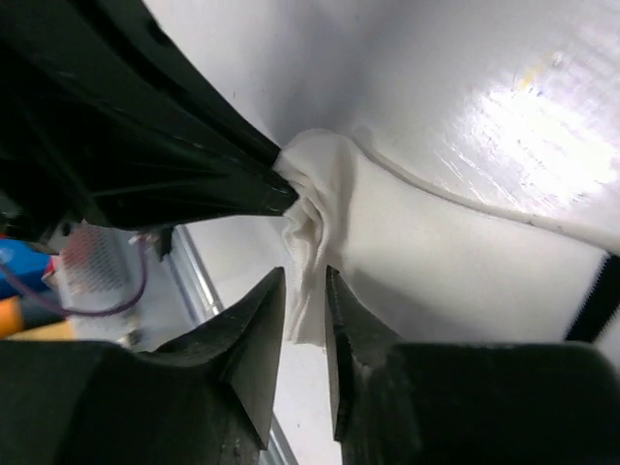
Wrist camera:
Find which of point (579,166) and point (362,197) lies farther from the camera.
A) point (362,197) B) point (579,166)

A) point (362,197)

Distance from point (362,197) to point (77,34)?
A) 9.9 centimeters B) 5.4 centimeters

A) 9.9 centimeters

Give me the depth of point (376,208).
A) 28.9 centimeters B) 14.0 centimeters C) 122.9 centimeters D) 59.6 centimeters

B) 14.0 centimeters

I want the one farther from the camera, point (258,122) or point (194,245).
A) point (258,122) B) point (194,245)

B) point (194,245)

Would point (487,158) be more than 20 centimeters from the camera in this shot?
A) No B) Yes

A) No

